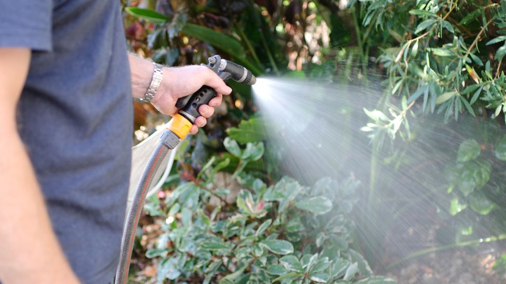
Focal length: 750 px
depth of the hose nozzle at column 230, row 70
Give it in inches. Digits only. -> 49.1
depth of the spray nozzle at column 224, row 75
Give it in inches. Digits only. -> 49.1
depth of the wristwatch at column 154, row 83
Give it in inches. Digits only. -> 47.4
